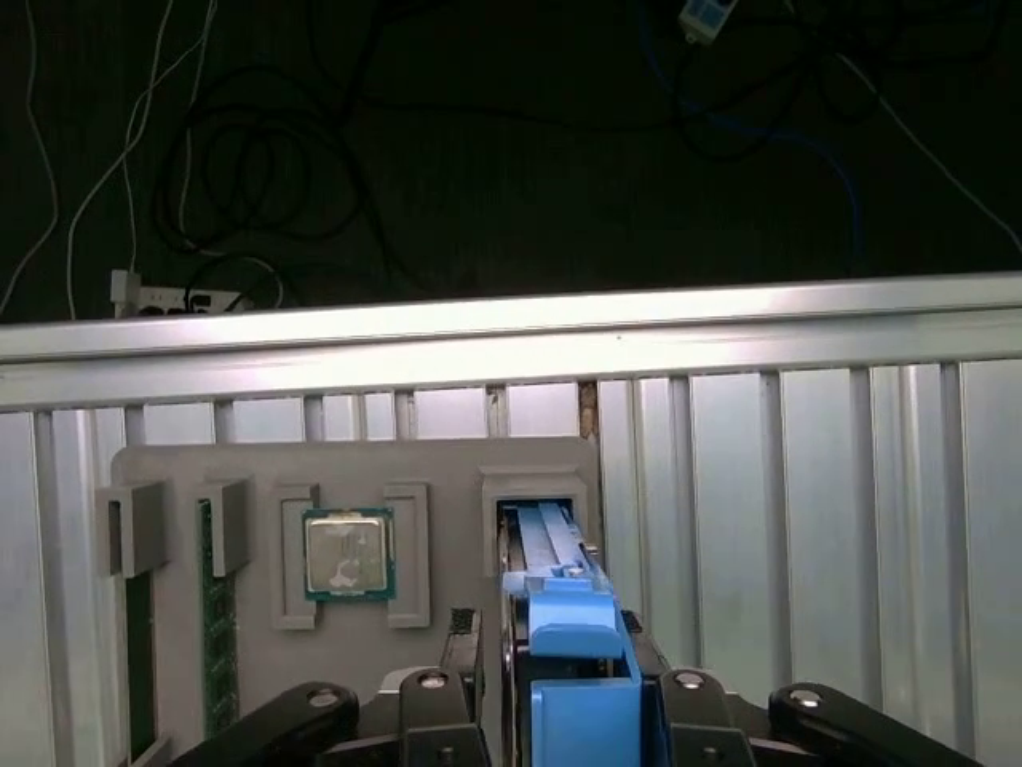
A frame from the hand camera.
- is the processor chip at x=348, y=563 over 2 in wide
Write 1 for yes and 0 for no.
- 0
